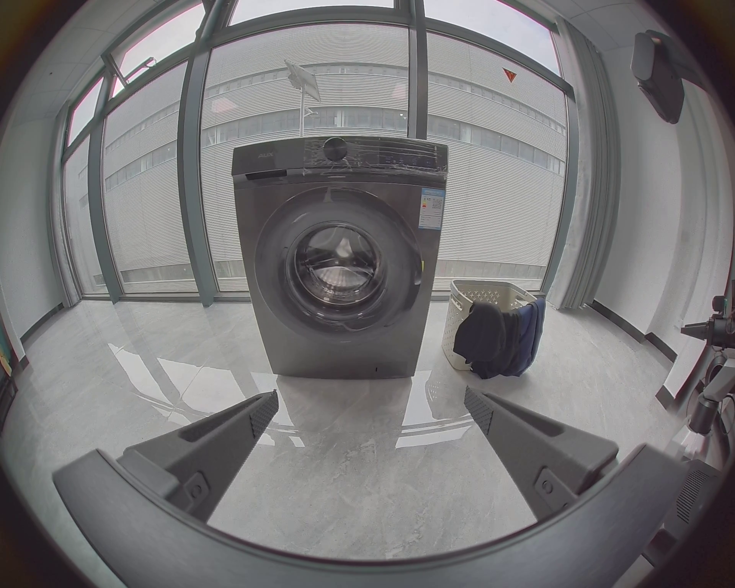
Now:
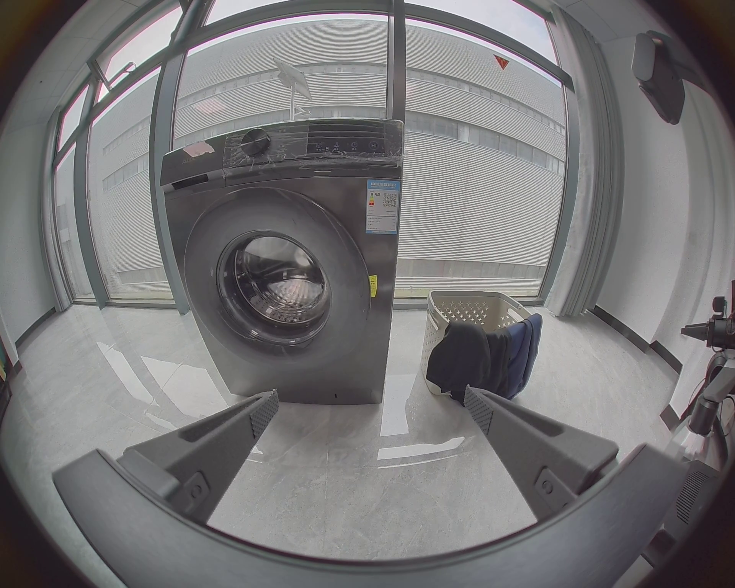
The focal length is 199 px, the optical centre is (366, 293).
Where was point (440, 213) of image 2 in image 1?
[453, 214]
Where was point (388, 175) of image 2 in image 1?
[437, 185]
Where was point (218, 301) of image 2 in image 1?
[283, 282]
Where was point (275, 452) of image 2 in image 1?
[323, 422]
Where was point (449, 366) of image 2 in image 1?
[473, 340]
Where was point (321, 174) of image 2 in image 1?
[388, 181]
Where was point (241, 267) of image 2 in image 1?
[309, 252]
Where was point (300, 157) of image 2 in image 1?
[373, 166]
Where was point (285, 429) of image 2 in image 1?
[330, 402]
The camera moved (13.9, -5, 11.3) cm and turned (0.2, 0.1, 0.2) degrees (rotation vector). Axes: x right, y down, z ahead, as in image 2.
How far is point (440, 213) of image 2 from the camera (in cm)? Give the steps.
Match in image 1: (453, 214)
Lens distortion: too large to triangulate
Estimated depth ≈ 113.8 cm
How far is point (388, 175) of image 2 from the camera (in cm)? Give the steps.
Match in image 1: (437, 185)
Lens distortion: too large to triangulate
Estimated depth ≈ 35.3 cm
